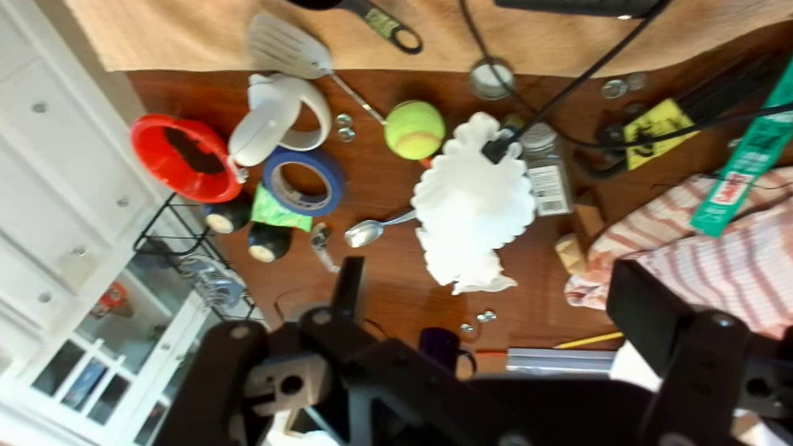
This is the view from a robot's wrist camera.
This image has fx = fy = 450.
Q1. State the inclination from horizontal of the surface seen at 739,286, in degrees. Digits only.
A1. 33

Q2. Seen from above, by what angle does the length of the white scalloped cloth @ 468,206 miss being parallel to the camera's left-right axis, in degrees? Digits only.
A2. 85

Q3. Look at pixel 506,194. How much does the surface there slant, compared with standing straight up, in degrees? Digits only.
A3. 62

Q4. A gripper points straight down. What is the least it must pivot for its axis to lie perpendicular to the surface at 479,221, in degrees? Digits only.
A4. 13

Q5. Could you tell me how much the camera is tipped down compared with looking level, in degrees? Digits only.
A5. 39

